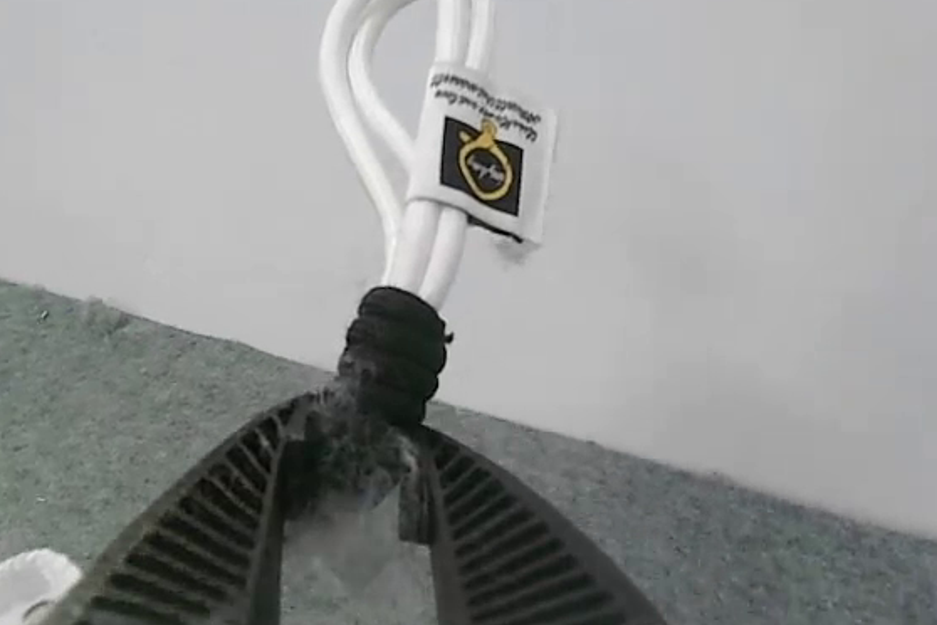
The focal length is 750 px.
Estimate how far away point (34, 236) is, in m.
0.50
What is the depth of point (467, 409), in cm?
45.2
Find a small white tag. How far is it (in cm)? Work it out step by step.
Position in the image: (484, 145)
Edge pixels: (473, 223), (497, 88)
Size in pixels = √((497 − 473)² + (223 − 88)²) = 137 px
Physical size ≈ 2.4 cm
Distance from the camera = focal length × physical size / size in pixels = 750 × 2.4 / 137 = 13.1 cm
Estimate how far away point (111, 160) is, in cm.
45.0
